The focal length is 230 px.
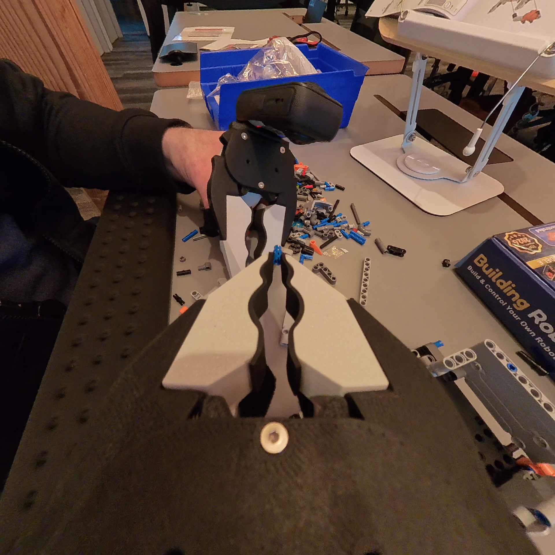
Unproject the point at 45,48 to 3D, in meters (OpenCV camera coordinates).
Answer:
(-0.491, -0.484, 0.493)

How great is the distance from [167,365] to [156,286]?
20.9 cm

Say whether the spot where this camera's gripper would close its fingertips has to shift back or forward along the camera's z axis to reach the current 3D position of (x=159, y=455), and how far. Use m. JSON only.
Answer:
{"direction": "back", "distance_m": 0.106}

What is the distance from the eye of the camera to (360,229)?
1.055 ft

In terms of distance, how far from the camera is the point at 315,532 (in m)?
0.038

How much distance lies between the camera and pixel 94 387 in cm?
19.0

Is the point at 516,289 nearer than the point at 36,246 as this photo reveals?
Yes

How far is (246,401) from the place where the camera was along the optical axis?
203mm

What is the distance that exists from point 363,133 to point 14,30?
733mm

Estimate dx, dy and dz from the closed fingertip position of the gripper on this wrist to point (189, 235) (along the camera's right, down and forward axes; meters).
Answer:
(-0.120, -0.042, 0.162)

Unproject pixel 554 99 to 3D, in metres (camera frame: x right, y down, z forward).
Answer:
(2.346, -1.510, 1.973)

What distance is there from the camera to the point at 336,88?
43.7cm

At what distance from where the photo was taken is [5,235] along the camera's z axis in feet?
0.780

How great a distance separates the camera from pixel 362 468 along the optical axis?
4.5 centimetres

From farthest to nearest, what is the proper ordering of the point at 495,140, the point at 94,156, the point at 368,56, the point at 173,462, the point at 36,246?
the point at 368,56
the point at 495,140
the point at 94,156
the point at 36,246
the point at 173,462

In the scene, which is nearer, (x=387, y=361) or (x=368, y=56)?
(x=387, y=361)

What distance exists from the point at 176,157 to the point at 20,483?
0.308m

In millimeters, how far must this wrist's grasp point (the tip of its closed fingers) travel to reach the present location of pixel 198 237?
199

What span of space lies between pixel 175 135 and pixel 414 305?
338mm

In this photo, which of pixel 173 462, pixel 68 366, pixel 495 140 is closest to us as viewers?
pixel 173 462

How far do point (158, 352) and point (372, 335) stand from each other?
0.228 ft

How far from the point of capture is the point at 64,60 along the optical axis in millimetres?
511

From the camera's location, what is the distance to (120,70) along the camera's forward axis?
3.252 meters

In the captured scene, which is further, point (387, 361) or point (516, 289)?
point (516, 289)

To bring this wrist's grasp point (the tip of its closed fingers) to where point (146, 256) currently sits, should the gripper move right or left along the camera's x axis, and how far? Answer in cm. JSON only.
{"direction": "left", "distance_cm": 15.4}

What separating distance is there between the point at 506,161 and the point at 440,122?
17.6 centimetres

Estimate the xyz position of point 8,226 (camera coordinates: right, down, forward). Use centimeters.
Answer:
(-28.0, -5.3, 24.2)
